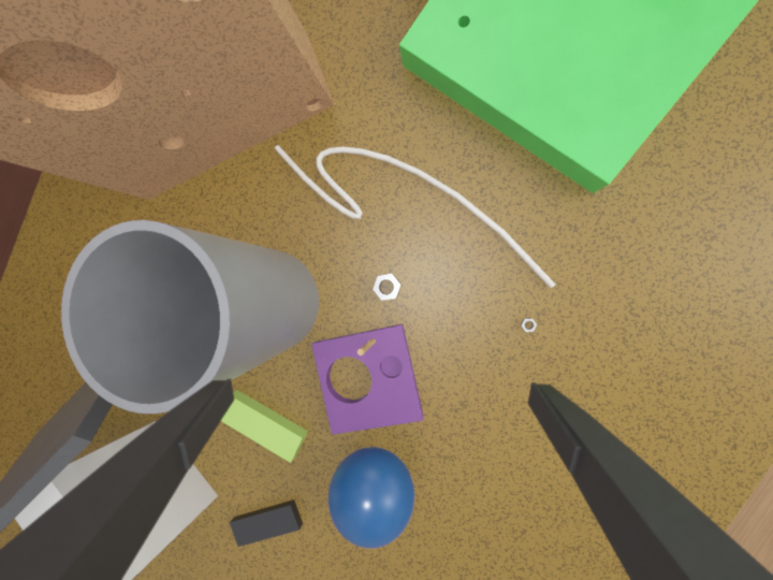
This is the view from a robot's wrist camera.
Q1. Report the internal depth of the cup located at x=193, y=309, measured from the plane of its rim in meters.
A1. 0.12

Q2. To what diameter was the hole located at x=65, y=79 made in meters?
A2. 0.05

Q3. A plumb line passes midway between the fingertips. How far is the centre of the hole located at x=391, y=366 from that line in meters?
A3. 0.04

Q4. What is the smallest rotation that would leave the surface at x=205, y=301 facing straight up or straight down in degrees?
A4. 88

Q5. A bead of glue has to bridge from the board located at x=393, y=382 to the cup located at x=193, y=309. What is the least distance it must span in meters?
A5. 0.01

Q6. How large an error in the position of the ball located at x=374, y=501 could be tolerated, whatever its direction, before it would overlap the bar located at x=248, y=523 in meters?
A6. 0.06

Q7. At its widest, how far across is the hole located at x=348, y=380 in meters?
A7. 0.04

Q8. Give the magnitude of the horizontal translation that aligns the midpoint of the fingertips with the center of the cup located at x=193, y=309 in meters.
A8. 0.13

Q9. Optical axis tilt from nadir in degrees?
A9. 10

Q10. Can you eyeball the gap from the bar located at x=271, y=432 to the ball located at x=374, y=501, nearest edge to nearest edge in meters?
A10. 0.04

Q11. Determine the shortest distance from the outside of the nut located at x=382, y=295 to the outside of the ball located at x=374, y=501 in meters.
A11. 0.11

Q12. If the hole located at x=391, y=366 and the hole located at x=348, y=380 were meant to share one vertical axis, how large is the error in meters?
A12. 0.04

